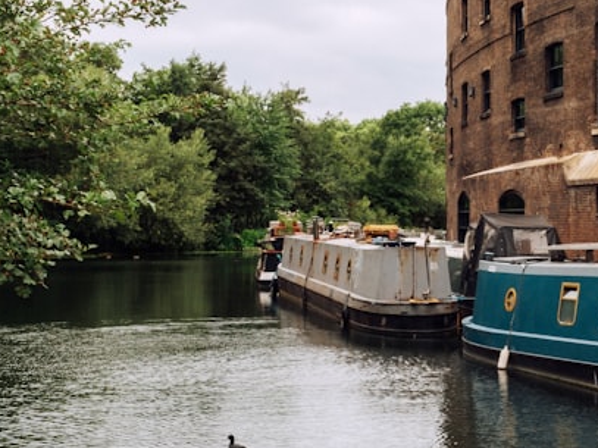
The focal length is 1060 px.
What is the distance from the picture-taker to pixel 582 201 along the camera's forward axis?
2407 centimetres

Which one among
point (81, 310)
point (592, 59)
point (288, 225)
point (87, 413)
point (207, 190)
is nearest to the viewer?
point (87, 413)

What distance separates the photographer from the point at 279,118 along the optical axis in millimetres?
75113

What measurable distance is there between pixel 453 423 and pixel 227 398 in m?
4.02

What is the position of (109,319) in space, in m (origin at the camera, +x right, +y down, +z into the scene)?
(-4.81, 2.45, 28.40)

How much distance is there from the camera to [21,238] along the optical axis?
6.65m

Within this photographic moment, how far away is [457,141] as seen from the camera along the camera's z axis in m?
37.7

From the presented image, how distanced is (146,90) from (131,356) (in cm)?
1416

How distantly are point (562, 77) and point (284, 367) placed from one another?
12746 millimetres

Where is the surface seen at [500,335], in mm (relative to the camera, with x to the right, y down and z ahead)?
(3558, 1984, 18530)

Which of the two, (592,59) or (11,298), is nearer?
(592,59)

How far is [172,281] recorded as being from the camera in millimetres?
42880

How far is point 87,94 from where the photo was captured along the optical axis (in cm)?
659

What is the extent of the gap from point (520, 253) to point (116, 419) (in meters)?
9.33

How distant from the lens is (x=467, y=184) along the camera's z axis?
111 ft

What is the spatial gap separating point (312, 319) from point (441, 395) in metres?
12.8

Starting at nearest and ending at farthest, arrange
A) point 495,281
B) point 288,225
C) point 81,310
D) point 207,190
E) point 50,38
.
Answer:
point 50,38 < point 495,281 < point 81,310 < point 288,225 < point 207,190

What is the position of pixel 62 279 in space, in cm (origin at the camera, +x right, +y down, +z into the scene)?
(-926, 219, 4391)

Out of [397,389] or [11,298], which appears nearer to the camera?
[397,389]

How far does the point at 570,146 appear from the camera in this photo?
2664 cm

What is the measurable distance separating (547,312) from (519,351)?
108cm

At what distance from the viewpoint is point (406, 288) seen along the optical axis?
2421cm

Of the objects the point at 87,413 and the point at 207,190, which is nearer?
the point at 87,413
